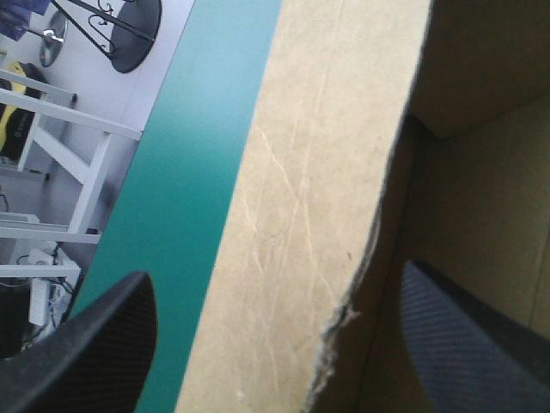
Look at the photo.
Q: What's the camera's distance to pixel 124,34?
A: Depth: 252.1 cm.
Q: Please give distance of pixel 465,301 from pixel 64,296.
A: Close to 260.1 cm.
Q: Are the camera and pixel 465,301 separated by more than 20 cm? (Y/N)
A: N
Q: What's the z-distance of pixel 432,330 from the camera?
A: 9.8 cm, roughly.
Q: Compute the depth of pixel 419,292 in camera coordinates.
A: I'd estimate 10.4 cm.
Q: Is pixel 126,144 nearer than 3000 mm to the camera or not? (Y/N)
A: Y
